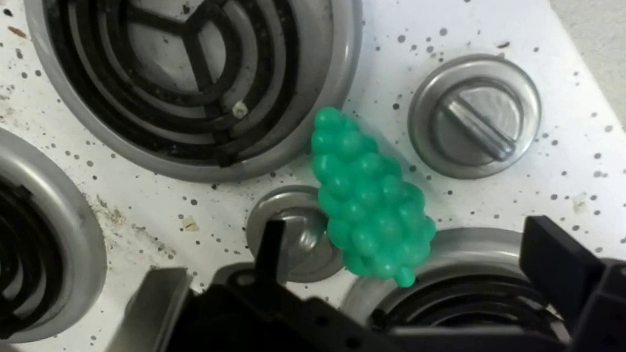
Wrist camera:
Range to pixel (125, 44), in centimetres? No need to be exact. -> Its depth is about 18 cm.
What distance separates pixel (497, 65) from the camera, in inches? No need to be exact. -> About 7 in.
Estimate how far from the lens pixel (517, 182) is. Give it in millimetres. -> Depth: 191 mm.
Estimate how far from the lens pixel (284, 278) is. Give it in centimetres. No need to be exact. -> About 14 cm from the camera.
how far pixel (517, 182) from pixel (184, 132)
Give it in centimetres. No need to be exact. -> Around 15 cm.
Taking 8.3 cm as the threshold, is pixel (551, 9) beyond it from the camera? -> yes
